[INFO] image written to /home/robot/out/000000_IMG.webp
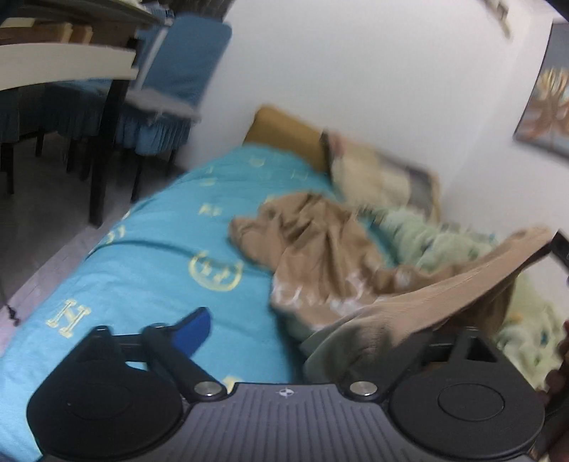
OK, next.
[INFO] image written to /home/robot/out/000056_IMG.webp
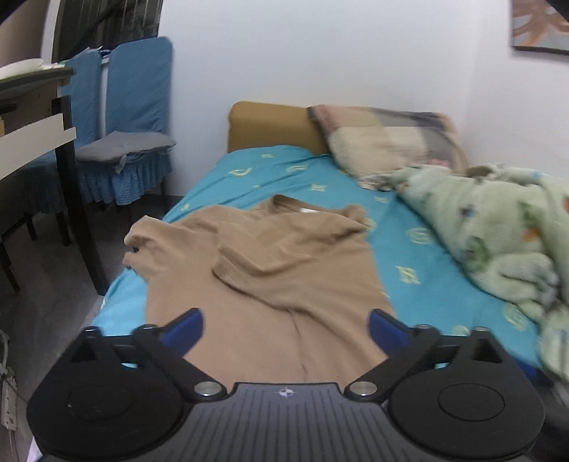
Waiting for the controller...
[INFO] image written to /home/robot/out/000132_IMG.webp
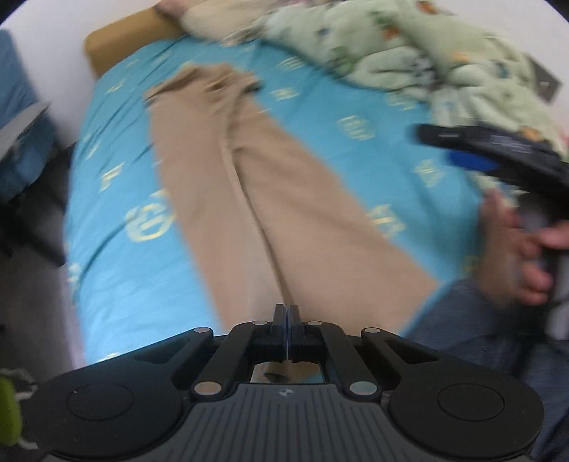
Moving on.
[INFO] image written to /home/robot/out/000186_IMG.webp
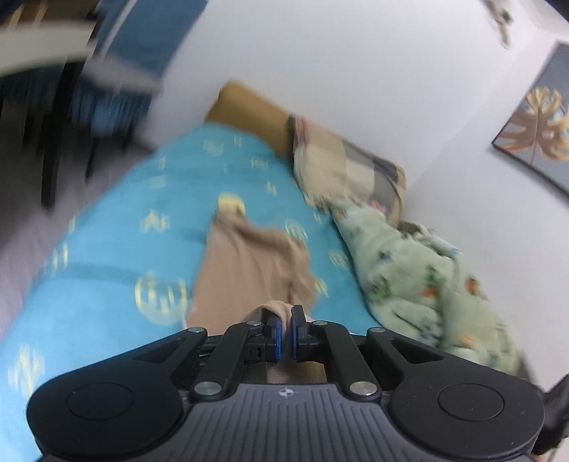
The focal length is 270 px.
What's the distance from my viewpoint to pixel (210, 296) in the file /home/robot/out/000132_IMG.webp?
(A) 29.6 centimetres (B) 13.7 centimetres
(A) 29.6 centimetres
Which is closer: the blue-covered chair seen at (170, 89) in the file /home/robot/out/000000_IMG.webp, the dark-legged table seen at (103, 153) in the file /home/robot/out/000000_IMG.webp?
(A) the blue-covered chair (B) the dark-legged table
(B) the dark-legged table
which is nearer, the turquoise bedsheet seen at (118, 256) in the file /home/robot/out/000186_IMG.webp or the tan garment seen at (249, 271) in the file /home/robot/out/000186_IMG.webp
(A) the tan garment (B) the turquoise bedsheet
(B) the turquoise bedsheet
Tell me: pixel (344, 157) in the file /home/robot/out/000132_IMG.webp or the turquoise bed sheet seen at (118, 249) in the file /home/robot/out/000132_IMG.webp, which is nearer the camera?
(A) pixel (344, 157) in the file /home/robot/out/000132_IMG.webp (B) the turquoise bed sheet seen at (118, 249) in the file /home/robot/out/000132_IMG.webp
(B) the turquoise bed sheet seen at (118, 249) in the file /home/robot/out/000132_IMG.webp
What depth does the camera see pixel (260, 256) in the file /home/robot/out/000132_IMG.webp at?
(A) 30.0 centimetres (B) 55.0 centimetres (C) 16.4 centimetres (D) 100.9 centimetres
(A) 30.0 centimetres
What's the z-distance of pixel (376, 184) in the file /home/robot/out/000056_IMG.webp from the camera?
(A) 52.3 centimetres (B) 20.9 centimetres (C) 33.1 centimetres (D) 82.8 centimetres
(D) 82.8 centimetres
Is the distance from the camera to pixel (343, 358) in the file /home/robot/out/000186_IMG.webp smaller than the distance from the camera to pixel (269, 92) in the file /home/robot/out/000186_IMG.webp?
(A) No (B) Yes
(B) Yes
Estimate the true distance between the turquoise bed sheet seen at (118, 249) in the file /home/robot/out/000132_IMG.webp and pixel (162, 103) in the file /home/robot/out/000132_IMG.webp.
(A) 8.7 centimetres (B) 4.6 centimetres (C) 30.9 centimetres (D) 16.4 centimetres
(C) 30.9 centimetres
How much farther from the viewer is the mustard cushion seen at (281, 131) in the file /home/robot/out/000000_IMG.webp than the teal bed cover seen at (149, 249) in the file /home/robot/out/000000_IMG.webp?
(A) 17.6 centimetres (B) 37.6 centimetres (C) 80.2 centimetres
(C) 80.2 centimetres
